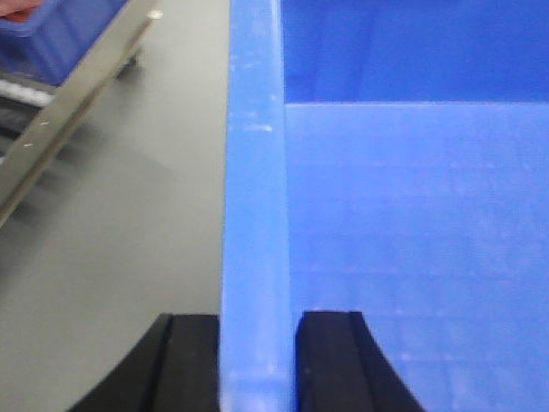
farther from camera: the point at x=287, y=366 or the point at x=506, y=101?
point at x=506, y=101
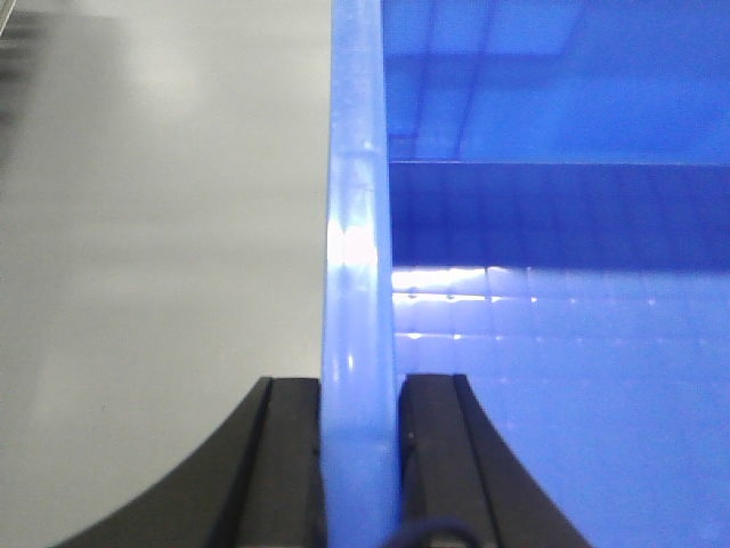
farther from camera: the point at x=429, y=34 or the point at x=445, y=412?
point at x=429, y=34
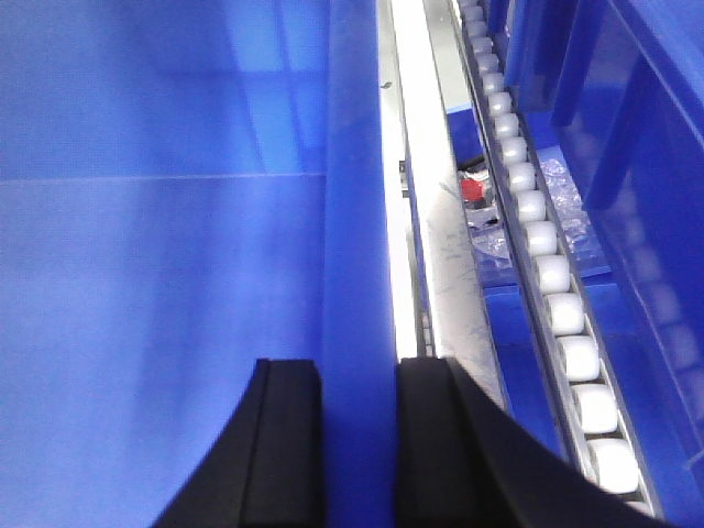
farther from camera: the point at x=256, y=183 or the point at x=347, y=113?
point at x=256, y=183
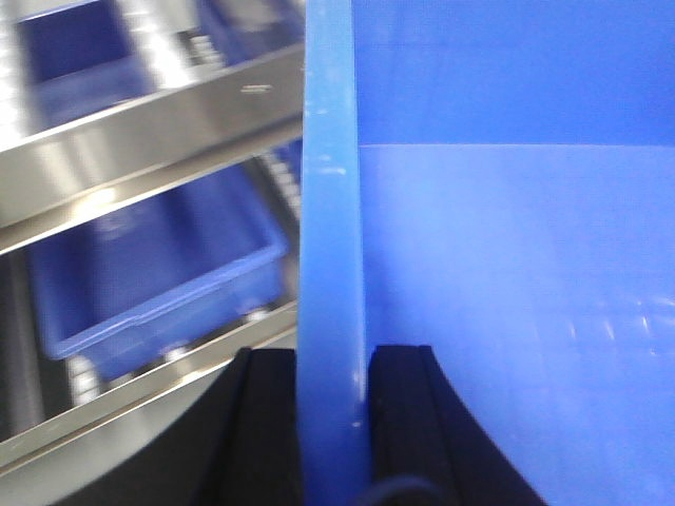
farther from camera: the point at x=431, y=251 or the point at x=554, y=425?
point at x=431, y=251
